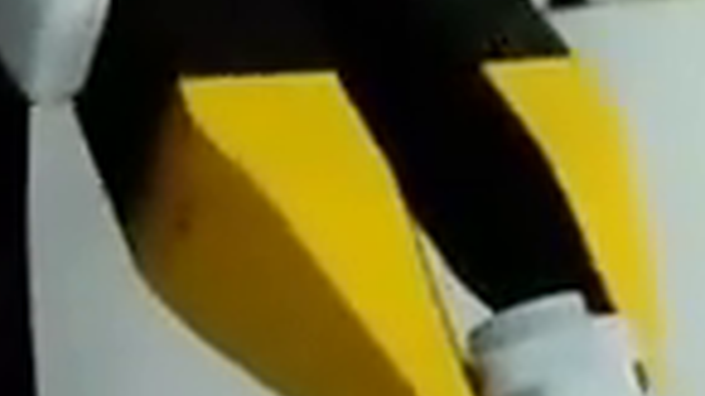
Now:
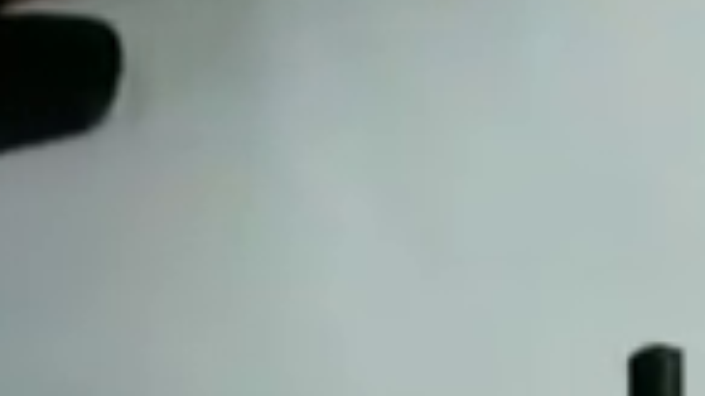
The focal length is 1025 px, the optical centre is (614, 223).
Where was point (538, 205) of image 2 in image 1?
[661, 167]
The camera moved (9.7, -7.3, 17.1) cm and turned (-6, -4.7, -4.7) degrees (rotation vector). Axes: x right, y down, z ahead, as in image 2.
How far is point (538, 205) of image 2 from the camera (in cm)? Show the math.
Match in image 1: (661, 167)
Lens distortion: small
Without the rotation = (661, 167) rotated by (6, 4.7, 4.7) degrees = (756, 65)
Disparity in x = 756 - 538 = 218 px
Pixels from centre = 756 - 614 = 142 px
Depth = (focal length · move right - pixels from centre · move ahead) / disparity = (1025 · 9.7 - 142 · 17.1) / 218 = (9942.5 - 2428.2) / 218 = 7514.3 / 218 = 34.5 cm
